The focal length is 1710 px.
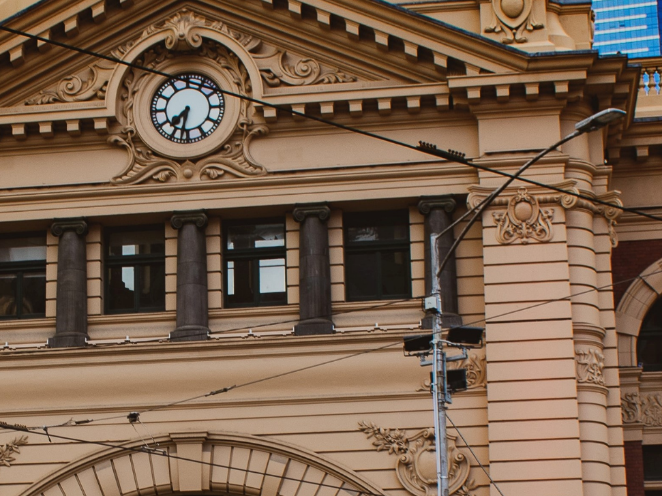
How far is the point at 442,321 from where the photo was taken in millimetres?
29245

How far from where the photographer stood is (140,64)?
3242 centimetres

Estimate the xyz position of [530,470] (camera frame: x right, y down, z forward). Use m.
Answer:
(3.34, 3.77, 29.49)

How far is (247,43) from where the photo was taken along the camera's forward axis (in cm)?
3230

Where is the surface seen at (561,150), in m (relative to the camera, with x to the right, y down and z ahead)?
(4.09, -1.75, 31.11)

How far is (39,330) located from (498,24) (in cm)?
1027

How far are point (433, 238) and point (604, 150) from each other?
938 centimetres

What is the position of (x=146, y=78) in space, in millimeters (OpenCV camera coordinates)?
(-3493, -3229, 32309)

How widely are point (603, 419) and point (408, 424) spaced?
3396mm

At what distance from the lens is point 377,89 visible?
3162 cm

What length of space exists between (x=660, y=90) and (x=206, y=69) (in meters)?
9.39

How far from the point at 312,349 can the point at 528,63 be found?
6.40m

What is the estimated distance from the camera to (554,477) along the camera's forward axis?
29.4 m

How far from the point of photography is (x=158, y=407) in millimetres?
30645

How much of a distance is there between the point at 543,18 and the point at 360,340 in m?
6.95

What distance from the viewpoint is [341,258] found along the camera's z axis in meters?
31.6

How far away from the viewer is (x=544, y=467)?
29479 millimetres

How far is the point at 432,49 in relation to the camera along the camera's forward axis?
3134 centimetres
